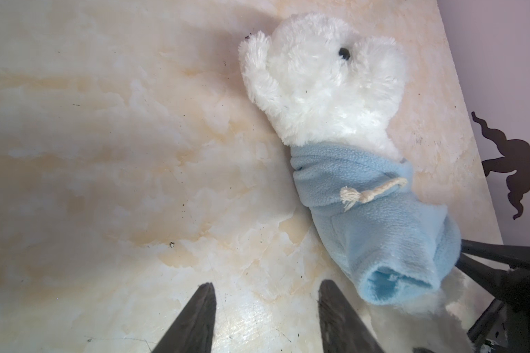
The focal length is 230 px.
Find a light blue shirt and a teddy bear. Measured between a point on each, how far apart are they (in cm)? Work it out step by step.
Light blue shirt: at (393, 242), depth ≈ 14.4 cm
Teddy bear: at (324, 77), depth ≈ 16.9 cm
Offset across the image ≈ 11.1 cm
Depth offset = 16.9 − 14.4 = 2.5 cm
Total distance = √(offset across the image² + depth offset²) = √(11.1² + 2.5²) = 11.4 cm
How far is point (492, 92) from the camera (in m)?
0.559
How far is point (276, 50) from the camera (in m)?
0.168
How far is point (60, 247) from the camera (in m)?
0.141
